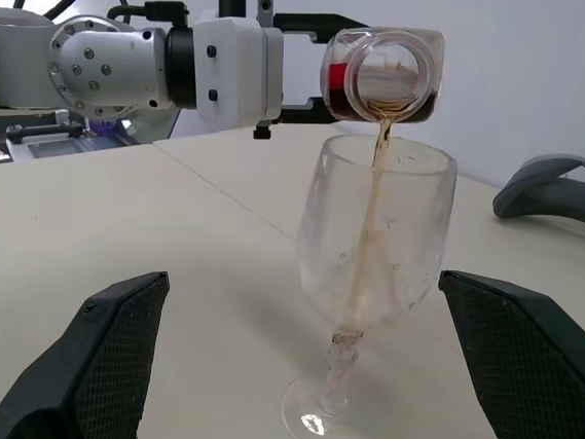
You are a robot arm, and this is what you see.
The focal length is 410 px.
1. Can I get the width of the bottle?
3.7cm
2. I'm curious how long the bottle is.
5.6cm
